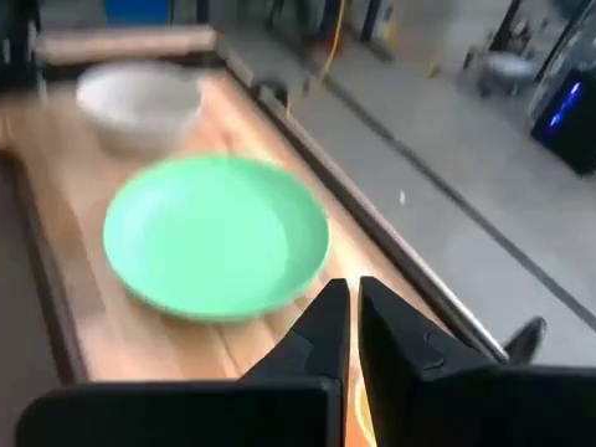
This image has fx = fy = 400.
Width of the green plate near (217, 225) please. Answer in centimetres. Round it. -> 24 cm.
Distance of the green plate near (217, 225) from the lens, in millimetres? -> 498 mm.
